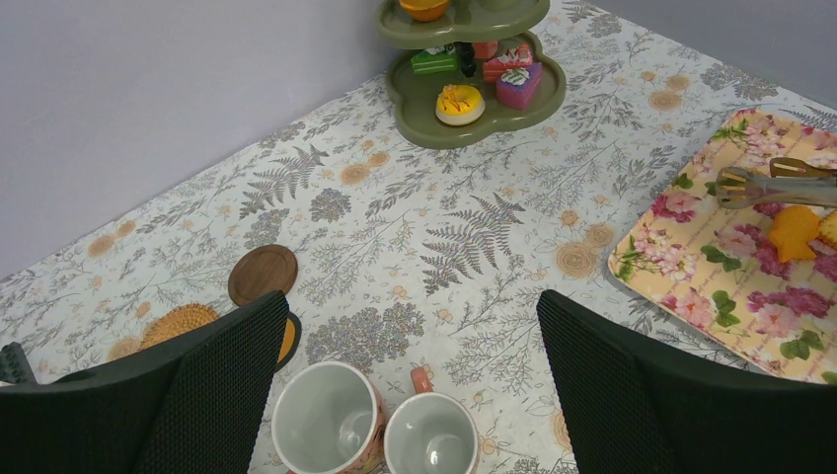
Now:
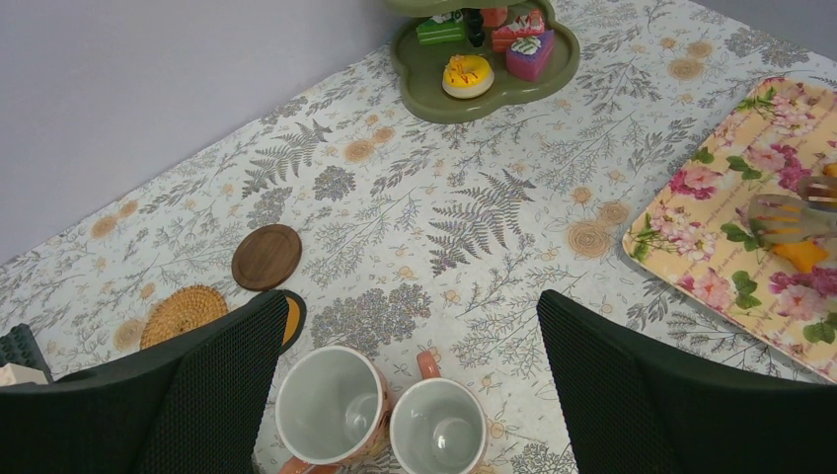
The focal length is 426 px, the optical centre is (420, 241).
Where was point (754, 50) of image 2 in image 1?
[728, 84]
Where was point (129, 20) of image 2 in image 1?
[137, 48]
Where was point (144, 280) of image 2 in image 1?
[140, 299]
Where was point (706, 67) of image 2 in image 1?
[684, 99]
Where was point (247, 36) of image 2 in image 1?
[248, 64]
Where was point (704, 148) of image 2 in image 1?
[683, 174]
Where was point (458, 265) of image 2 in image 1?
[450, 284]
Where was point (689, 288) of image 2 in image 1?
[672, 307]
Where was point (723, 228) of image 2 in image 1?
[703, 250]
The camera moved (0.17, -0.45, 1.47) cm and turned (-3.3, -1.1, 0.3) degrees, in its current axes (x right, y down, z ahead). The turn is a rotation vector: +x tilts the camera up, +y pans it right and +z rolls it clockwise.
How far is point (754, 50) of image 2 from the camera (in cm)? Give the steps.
Match in image 1: (728, 84)
Lens distortion: small
Without the rotation = (728, 84) rotated by (3.3, 1.1, -0.3) degrees = (747, 51)
Disparity in x = 747 − 754 = -7 px, too small to triangulate
Depth by eye ≈ 51.6 cm
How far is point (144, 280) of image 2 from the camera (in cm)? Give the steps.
Match in image 1: (140, 299)
Lens distortion: small
Without the rotation = (140, 299) rotated by (3.3, 1.1, -0.3) degrees = (153, 275)
Disparity in x = 153 − 144 = 9 px, too small to triangulate
Depth by eye ≈ 53.5 cm
